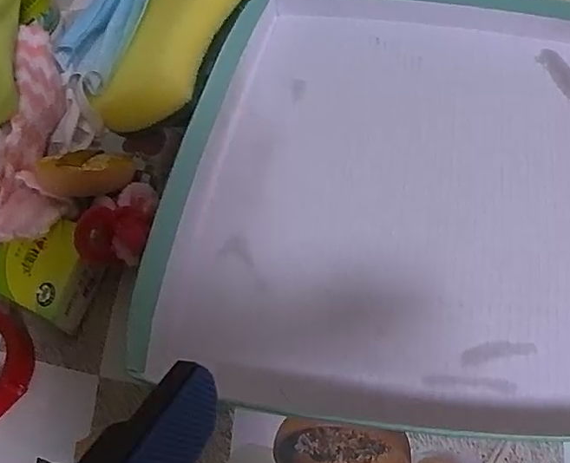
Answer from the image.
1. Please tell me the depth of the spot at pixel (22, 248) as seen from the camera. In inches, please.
It's 9.3 inches away.
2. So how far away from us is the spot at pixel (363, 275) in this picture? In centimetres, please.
It's 22.4 centimetres away.
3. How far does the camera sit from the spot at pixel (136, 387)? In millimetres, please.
221 millimetres.
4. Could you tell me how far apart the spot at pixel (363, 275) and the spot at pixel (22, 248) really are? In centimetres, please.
I'd say 16.3 centimetres.
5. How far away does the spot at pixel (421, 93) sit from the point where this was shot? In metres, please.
It's 0.264 metres away.
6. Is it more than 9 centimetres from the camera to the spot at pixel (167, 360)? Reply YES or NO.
YES
